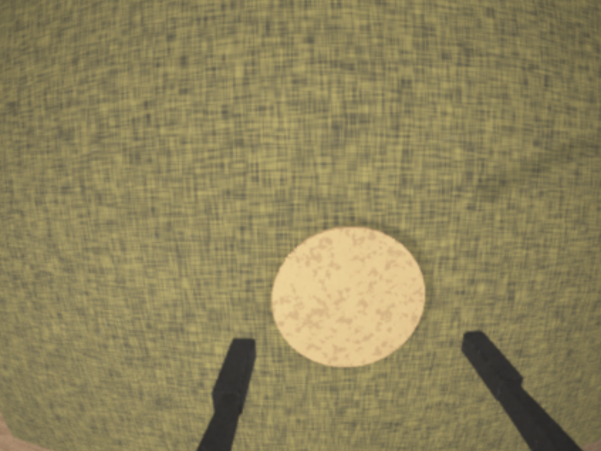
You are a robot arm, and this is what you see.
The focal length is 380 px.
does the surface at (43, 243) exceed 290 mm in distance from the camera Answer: No
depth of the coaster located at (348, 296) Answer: Approximately 214 mm
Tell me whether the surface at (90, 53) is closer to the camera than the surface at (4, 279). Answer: Yes
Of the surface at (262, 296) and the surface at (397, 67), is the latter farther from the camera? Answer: No
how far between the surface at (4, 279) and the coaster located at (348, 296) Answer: Approximately 256 mm
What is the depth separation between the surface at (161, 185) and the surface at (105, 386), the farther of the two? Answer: Approximately 38 mm
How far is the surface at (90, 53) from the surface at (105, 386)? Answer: Approximately 234 mm
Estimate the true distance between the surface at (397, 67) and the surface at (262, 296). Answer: Approximately 151 mm
